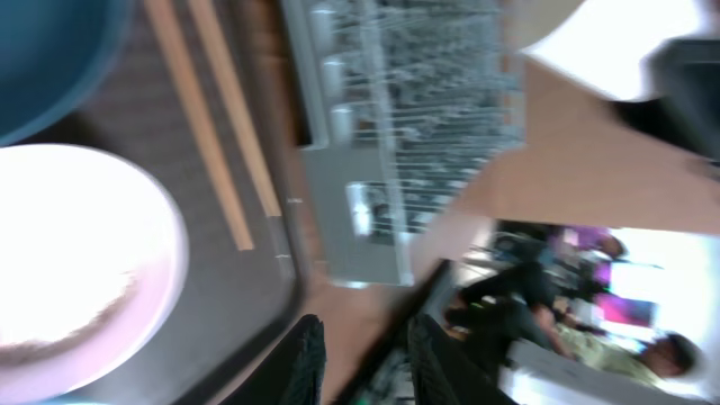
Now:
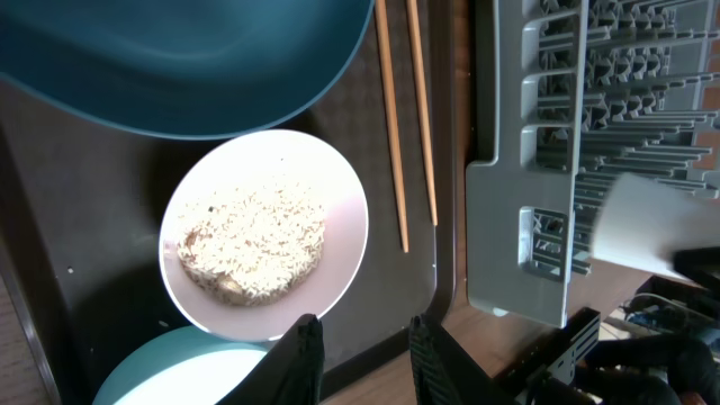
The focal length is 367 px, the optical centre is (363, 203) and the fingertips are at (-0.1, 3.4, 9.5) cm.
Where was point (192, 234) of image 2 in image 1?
out of view
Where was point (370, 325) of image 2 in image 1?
[222, 333]
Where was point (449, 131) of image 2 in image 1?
[265, 119]
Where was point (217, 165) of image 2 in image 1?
out of view
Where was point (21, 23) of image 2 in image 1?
out of view
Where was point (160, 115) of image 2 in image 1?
out of view
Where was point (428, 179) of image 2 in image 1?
[251, 171]
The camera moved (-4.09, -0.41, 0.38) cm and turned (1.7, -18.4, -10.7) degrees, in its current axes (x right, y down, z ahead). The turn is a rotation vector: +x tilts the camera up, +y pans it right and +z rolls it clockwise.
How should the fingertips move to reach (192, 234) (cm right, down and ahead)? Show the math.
In image 1: out of view, so can't triangulate
Estimated depth: about 20.5 cm
Right of the camera = (x - centre x) * depth / focal length = (192 - 363) * 20.5 / 367 = -9.6 cm
Down from the camera = (y - centre y) * depth / focal length = (234 - 203) * 20.5 / 367 = 1.7 cm
Offset = (right, down, depth) - fingertips = (-9.6, 1.7, 20.5) - (-0.1, 3.4, 9.5) = (-9.5, -1.7, 11.0) cm
If I closed now, would that point be between the fingertips? no
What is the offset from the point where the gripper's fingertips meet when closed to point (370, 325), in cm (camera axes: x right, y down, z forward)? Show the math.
In image 1: (222, 333)
Lens distortion: small
With the camera's turn undone = (222, 333) rotated by (-1.7, 18.4, 10.7) degrees = (324, 319)
Disparity in x = 324 - 370 = -46 px
Pixels from centre = 324 - 363 = -39 px
Depth = (focal length * move right - pixels from centre * move ahead) / disparity = (367 * (-4.09) - (-39) * 0.38) / (-46) = (-1501.03 - (-14.82)) / (-46) = -1486.21 / (-46) = 32.3 cm
Right of the camera: about 0.7 cm
Down from the camera: about 10.9 cm
Offset = (right, down, depth) - fingertips = (0.7, 10.9, 32.3) - (-0.1, 3.4, 9.5) = (0.8, 7.5, 22.8) cm
If I closed now, would that point be between the fingertips? no
